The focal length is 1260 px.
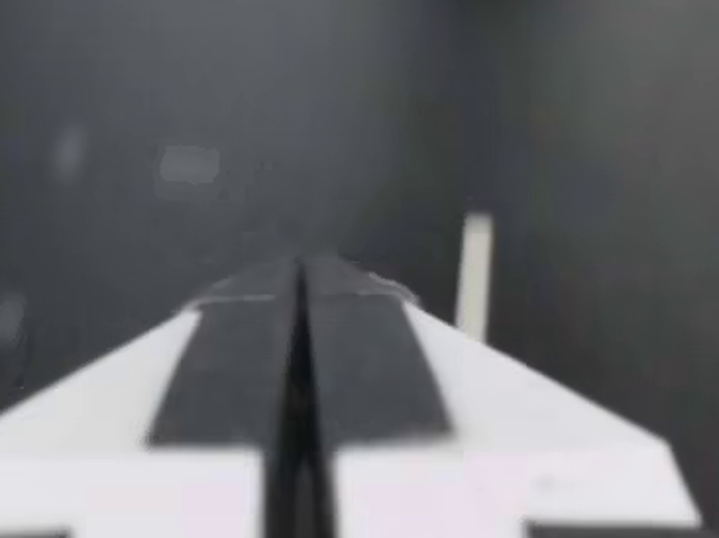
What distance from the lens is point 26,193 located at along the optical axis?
1.442 ft

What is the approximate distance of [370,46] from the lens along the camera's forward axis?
497 mm

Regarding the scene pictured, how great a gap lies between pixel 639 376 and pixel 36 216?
210mm

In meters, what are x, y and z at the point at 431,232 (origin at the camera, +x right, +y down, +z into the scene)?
(0.025, -0.013, 0.437)

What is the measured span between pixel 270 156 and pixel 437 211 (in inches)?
2.55

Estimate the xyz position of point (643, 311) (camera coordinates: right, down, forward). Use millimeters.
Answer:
(94, 14, 421)

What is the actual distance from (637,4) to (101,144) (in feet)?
0.750

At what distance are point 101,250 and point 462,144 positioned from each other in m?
0.138

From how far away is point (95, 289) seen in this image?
1.367ft

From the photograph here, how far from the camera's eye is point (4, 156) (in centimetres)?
45.0

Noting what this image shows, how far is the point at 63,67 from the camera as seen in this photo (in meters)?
0.479

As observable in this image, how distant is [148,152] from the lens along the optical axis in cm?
45.4

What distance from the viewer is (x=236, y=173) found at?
1.477 feet

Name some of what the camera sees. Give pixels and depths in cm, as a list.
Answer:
- stick (476, 277): 42.5 cm

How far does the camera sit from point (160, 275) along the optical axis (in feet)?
1.383
